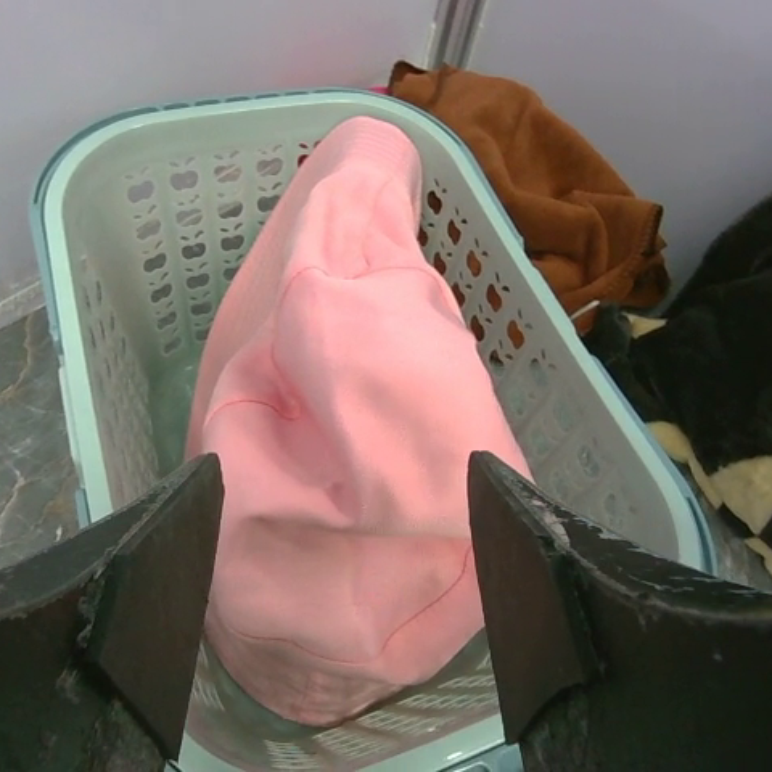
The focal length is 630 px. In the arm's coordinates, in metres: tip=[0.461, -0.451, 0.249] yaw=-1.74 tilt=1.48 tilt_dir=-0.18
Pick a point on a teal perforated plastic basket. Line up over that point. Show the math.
Teal perforated plastic basket: at (151, 205)
Where the gripper would land: (324, 545)
Gap right in the picture ≈ -0.087 m
Gap up in the picture ≈ 0.182 m
Picture right, in the arm's axes = (cos(yaw), sin(yaw)) = (cos(-1.74), sin(-1.74)) = (-0.168, -0.986)
Picture up, in the arm's axes = (-sin(yaw), cos(yaw)) = (0.986, -0.168)
Move = gap right * picture right + gap up * picture up = -0.087 * (-0.168, -0.986) + 0.182 * (0.986, -0.168) = (0.194, 0.055) m
Goal = tip + move = (0.461, -0.451) + (0.194, 0.055) = (0.655, -0.396) m
Length of the move = sqrt(0.194^2 + 0.055^2) = 0.202 m
Lined up before moving (within 0.02 m)? 0.202 >= 0.02, so no
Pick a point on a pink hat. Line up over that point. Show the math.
Pink hat: at (344, 406)
Where the gripper would land: (324, 545)
Gap right in the picture ≈ 0.003 m
Gap up in the picture ≈ 0.032 m
Picture right, in the arm's axes = (cos(yaw), sin(yaw)) = (cos(-1.74), sin(-1.74)) = (-0.168, -0.986)
Picture up, in the arm's axes = (-sin(yaw), cos(yaw)) = (0.986, -0.168)
Move = gap right * picture right + gap up * picture up = 0.003 * (-0.168, -0.986) + 0.032 * (0.986, -0.168) = (0.031, -0.008) m
Goal = tip + move = (0.461, -0.451) + (0.031, -0.008) = (0.492, -0.459) m
Length of the move = sqrt(0.031^2 + (-0.008)^2) = 0.032 m
Lined up before moving (within 0.02 m)? 0.032 >= 0.02, so no
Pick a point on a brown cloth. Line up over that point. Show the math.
Brown cloth: at (594, 242)
Where the gripper would land: (324, 545)
Gap right in the picture ≈ 0.205 m
Gap up in the picture ≈ 0.283 m
Picture right, in the arm's axes = (cos(yaw), sin(yaw)) = (cos(-1.74), sin(-1.74)) = (-0.168, -0.986)
Picture up, in the arm's axes = (-sin(yaw), cos(yaw)) = (0.986, -0.168)
Move = gap right * picture right + gap up * picture up = 0.205 * (-0.168, -0.986) + 0.283 * (0.986, -0.168) = (0.245, -0.250) m
Goal = tip + move = (0.461, -0.451) + (0.245, -0.250) = (0.706, -0.701) m
Length of the move = sqrt(0.245^2 + (-0.250)^2) = 0.350 m
Lined up before moving (within 0.02 m)? 0.350 >= 0.02, so no
